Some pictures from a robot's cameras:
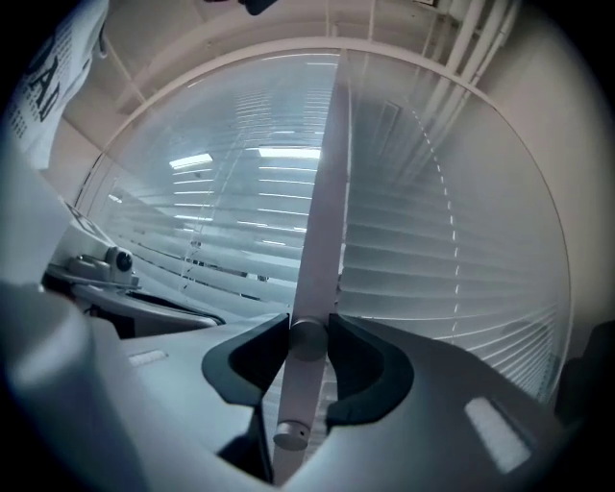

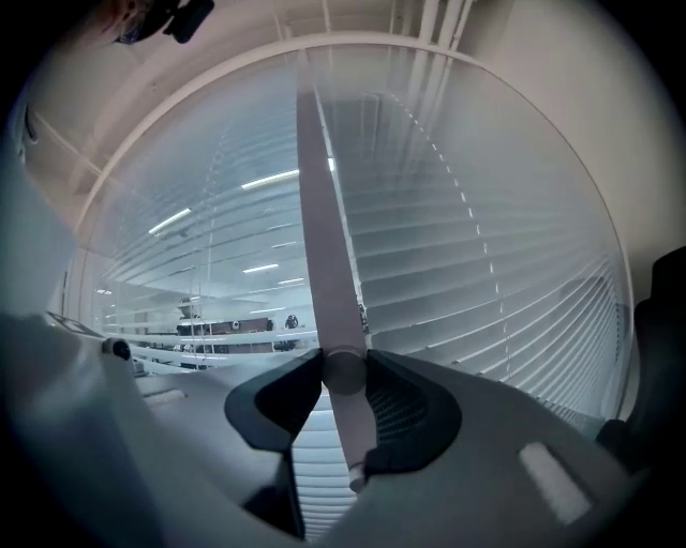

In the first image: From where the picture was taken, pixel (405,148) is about 202 mm away.
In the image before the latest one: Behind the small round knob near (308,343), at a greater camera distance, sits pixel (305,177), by 116 mm.
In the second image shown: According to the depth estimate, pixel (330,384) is 92 mm from the camera.
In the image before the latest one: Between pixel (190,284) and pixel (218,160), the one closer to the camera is pixel (190,284).
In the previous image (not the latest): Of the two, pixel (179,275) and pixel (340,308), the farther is pixel (179,275).
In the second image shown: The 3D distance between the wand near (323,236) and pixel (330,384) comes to 101 mm.
